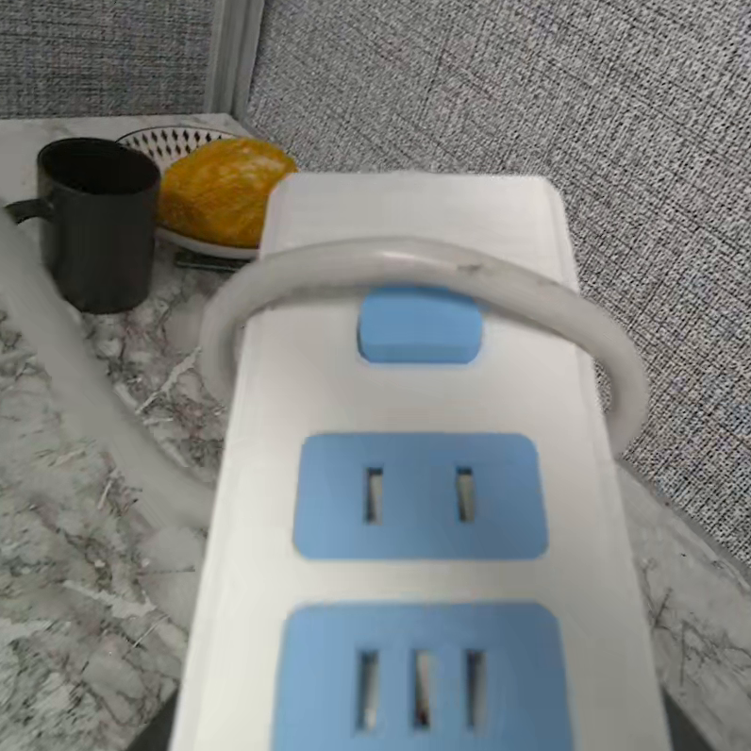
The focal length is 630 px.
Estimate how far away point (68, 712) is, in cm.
30.3
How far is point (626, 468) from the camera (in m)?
0.561
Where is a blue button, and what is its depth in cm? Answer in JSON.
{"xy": [417, 328], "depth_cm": 10.0}
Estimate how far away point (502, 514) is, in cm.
8.9
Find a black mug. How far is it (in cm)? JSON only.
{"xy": [97, 225], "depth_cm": 47.0}
